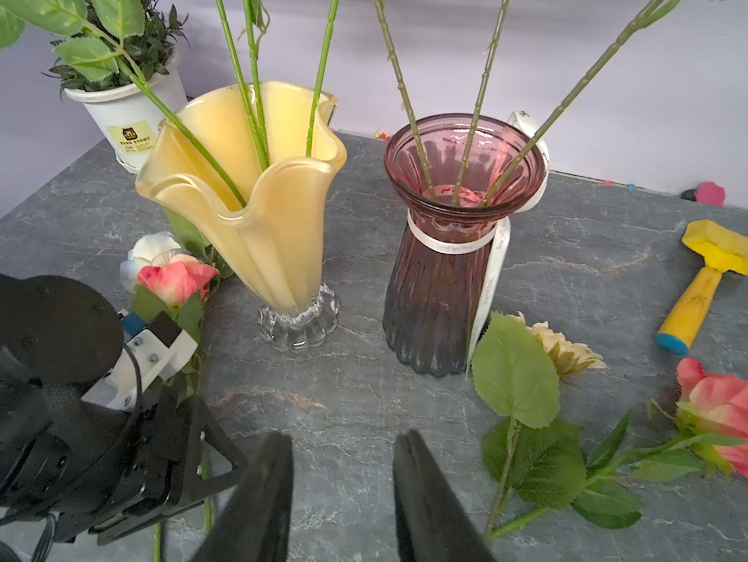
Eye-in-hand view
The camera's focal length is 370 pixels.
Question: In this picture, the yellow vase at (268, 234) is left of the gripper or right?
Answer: Left.

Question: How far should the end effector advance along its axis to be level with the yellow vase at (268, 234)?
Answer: About 6.7 inches.

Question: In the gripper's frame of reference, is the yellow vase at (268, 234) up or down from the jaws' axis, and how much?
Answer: Down: 0.9 inches.

